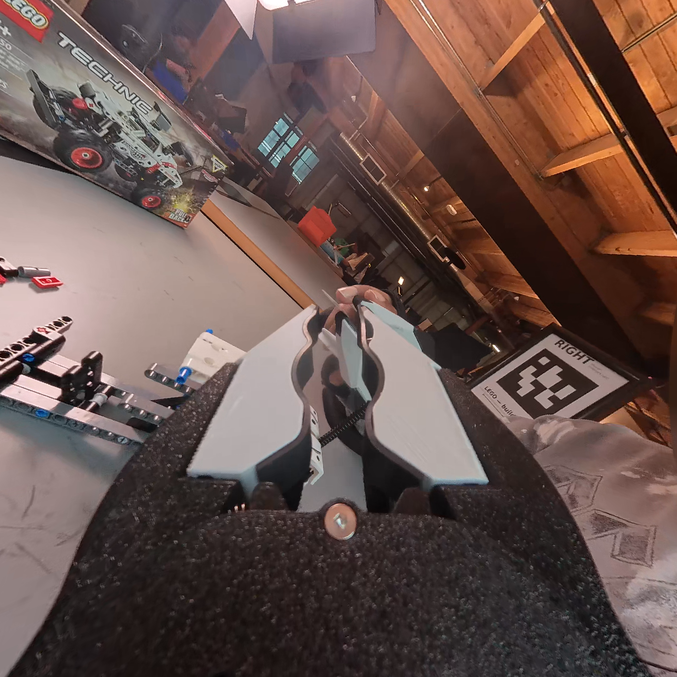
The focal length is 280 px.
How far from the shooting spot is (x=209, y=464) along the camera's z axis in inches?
2.57

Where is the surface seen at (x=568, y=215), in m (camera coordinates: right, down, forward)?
(2.956, -1.579, 3.649)

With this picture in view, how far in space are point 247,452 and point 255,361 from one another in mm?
35

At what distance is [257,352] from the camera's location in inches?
3.96

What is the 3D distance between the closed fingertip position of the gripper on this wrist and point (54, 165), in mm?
434

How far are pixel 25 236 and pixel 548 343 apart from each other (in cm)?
97.5

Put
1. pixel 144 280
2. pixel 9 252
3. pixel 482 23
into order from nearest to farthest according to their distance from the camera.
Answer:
pixel 9 252
pixel 144 280
pixel 482 23

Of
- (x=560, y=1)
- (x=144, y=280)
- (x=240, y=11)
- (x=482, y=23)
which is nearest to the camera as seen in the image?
(x=144, y=280)

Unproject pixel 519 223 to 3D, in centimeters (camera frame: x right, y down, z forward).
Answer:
(239.2, -152.8, 375.9)

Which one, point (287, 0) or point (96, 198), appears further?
point (287, 0)

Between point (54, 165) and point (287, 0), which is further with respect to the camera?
point (287, 0)

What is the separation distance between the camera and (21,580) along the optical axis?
4.45 inches

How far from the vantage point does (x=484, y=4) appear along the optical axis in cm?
276.0

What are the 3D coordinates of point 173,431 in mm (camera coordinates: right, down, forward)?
(-42, 24, 72)

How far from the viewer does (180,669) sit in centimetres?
3.7

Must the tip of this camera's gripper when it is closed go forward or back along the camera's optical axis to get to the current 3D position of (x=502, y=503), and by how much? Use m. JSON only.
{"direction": "back", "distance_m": 0.094}

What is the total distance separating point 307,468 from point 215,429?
27mm

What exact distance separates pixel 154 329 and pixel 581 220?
4965 millimetres

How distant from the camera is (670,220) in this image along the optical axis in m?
2.400

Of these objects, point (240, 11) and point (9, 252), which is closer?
point (9, 252)

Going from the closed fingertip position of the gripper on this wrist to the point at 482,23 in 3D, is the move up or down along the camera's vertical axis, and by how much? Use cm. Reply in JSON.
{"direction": "up", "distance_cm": 320.6}

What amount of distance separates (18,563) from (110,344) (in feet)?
0.480

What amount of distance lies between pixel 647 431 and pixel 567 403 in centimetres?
639.6

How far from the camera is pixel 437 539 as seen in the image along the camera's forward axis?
0.162 ft

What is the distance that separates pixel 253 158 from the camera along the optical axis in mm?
4068

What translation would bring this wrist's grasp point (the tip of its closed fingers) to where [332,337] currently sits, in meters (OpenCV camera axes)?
(-0.004, 0.014, 0.065)

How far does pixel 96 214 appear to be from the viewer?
33.5 cm
